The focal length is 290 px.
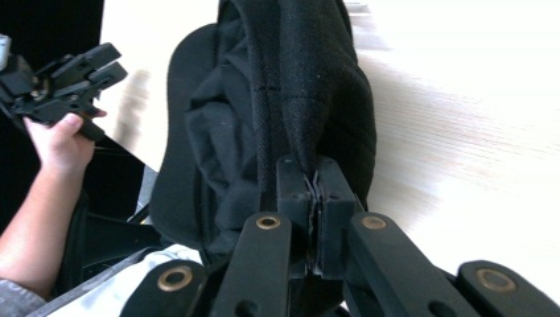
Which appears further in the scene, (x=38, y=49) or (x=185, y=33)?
(x=38, y=49)

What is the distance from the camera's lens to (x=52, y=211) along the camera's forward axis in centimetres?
43.6

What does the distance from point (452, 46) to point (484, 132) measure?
56mm

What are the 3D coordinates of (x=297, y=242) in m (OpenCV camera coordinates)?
(0.005, 0.024, 0.082)

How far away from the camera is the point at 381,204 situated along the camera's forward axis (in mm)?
205

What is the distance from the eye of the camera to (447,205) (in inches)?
7.06

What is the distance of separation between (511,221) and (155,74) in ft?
1.37

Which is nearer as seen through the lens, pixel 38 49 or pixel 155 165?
pixel 155 165

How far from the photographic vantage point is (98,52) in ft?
1.28

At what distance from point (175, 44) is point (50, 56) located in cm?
95.4

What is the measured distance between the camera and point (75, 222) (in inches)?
19.81

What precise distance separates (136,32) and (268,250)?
47.8 centimetres

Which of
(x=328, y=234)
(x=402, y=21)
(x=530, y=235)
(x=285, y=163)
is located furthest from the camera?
(x=402, y=21)

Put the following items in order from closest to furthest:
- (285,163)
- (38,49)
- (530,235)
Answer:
(285,163) → (530,235) → (38,49)

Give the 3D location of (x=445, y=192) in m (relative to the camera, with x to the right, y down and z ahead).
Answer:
(0.104, 0.021, 0.179)

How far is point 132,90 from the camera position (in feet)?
1.46

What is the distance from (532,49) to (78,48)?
4.269ft

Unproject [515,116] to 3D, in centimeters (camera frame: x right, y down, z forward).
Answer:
(13.0, -2.3, 15.7)

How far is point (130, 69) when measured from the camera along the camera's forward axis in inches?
17.68

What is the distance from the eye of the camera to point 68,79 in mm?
387

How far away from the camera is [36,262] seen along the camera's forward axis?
43.3 centimetres

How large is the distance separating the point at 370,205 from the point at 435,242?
47 millimetres

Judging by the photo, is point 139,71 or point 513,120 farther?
point 139,71
